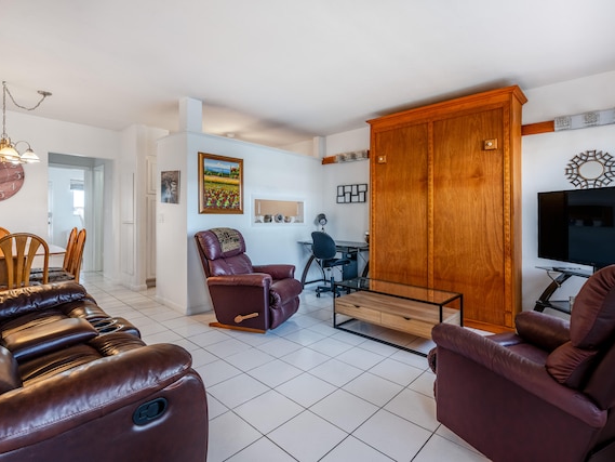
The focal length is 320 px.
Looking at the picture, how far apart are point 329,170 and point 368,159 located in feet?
2.74

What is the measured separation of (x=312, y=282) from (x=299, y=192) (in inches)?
63.3

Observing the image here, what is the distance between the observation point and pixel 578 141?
3.15 m

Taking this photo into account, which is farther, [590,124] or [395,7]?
[590,124]

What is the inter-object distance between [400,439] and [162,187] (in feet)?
12.6

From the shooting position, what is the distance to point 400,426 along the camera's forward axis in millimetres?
1793

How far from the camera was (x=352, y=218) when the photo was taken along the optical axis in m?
5.30

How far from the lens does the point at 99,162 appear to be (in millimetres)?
6123

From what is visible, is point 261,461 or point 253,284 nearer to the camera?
point 261,461

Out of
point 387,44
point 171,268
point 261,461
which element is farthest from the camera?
point 171,268

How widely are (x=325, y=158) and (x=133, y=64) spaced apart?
3.28 meters

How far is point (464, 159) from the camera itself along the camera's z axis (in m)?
3.51

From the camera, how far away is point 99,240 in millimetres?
6672

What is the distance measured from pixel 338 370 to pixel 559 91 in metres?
3.61

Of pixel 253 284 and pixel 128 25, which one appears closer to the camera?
pixel 128 25

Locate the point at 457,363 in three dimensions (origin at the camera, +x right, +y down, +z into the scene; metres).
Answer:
(0.76, 0.66, 1.58)

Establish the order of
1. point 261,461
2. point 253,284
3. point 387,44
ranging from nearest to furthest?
point 261,461 → point 387,44 → point 253,284

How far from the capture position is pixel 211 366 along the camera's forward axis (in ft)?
8.30

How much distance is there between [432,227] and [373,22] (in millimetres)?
2291

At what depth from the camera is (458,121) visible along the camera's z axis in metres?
3.54

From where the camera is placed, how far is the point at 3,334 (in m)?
1.81

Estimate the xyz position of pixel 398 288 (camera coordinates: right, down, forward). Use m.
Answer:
(0.97, 0.61, 3.34)

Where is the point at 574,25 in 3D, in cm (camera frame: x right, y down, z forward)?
(200, -153, 233)
